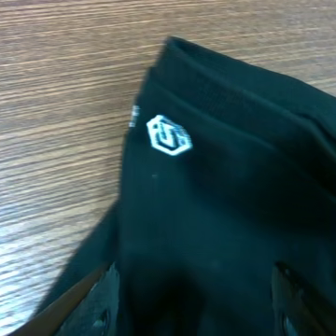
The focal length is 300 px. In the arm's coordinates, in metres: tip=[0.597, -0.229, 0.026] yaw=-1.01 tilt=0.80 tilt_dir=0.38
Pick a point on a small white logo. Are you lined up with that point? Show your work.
Small white logo: at (169, 137)
Spot straight below the gripper: (180, 274)
Offset right in the picture ≈ -0.007 m
Offset up in the picture ≈ 0.059 m
Picture right, in the arm's axes = (cos(yaw), sin(yaw)) = (cos(-1.01), sin(-1.01)) = (0.532, -0.847)
Picture up, in the arm's axes = (-sin(yaw), cos(yaw)) = (0.847, 0.532)
Move = offset right × picture right + offset up × picture up = -0.007 × (0.532, -0.847) + 0.059 × (0.847, 0.532) = (0.046, 0.037) m
Goal = tip + move = (0.597, -0.229) + (0.046, 0.037) = (0.643, -0.192) m
Length of the move = √(0.046² + 0.037²) = 0.059 m
Lined up (within 0.02 m)? 0.059 ≥ 0.02, so no
